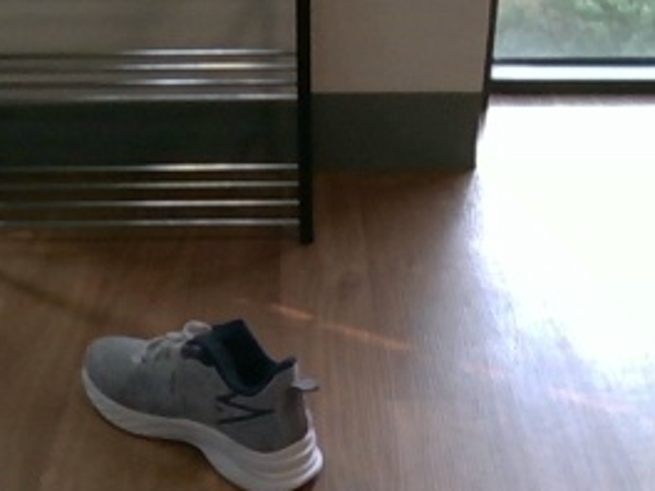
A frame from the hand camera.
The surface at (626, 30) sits 182.2 centimeters from the camera.
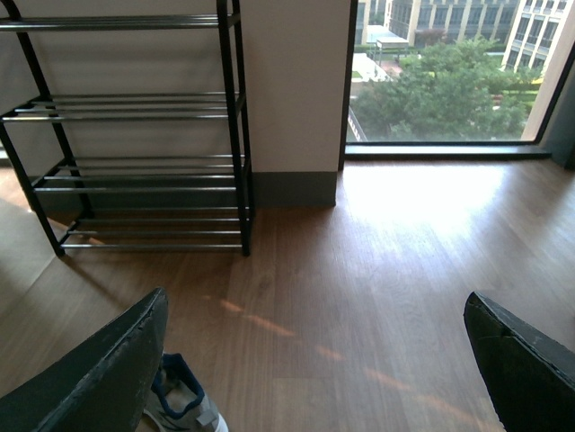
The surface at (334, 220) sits 106.1 centimeters from the camera.
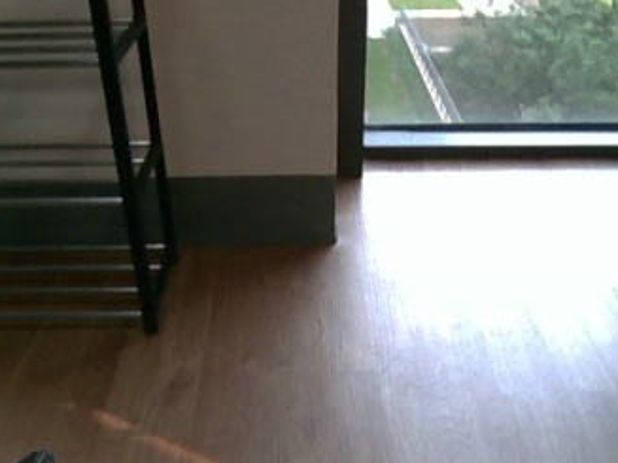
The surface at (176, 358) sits 94.7 centimeters from the camera.
